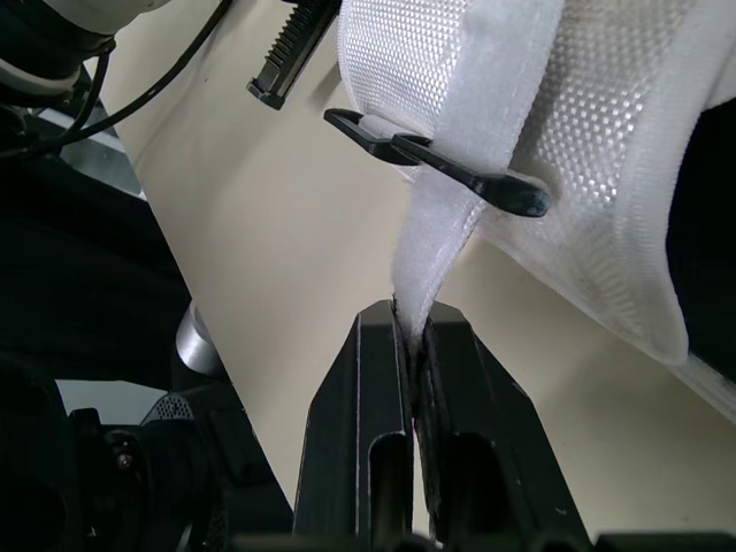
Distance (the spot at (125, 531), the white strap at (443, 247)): 0.236 m
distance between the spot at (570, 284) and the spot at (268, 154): 0.163 m
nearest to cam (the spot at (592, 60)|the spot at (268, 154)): The spot at (592, 60)
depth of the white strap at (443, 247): 0.075 m
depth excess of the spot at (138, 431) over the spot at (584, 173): 0.206 m
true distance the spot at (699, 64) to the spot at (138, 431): 0.306 m
